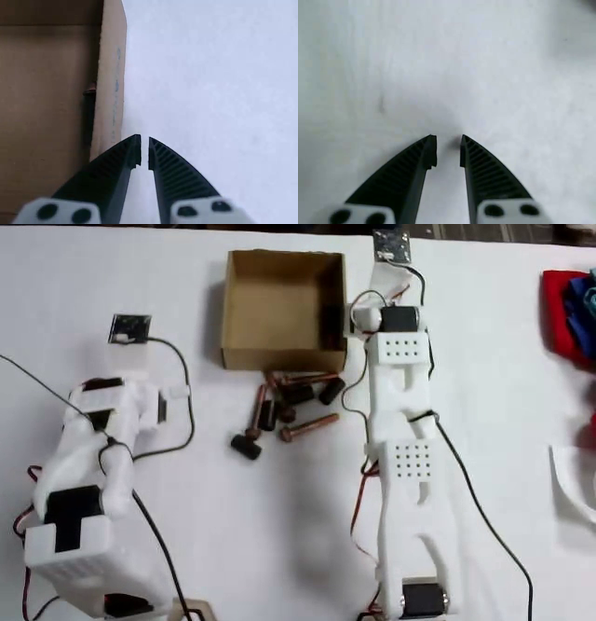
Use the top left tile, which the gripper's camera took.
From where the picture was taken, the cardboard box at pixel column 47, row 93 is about 7.3 inches away.
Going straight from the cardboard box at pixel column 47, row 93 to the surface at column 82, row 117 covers 1.5 inches.
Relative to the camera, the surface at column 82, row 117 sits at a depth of 7.2 inches.
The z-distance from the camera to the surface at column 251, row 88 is 7.2 inches.
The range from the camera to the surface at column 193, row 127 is 7.0 inches.
